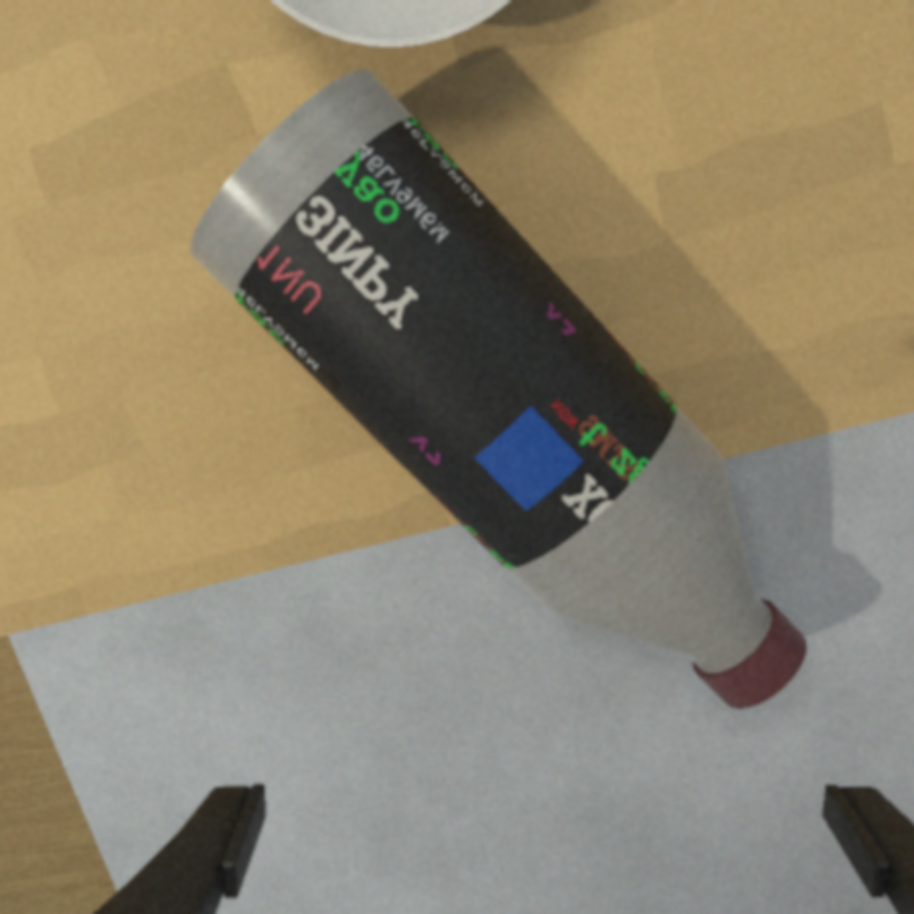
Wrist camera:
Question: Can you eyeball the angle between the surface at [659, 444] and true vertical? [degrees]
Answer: 41

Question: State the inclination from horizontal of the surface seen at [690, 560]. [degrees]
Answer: 34

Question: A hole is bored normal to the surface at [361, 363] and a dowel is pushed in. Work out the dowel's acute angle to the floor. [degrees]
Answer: 65

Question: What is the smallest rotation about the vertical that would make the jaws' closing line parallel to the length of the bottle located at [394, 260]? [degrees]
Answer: 45

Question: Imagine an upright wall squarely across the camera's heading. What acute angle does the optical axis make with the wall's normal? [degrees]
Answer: 73

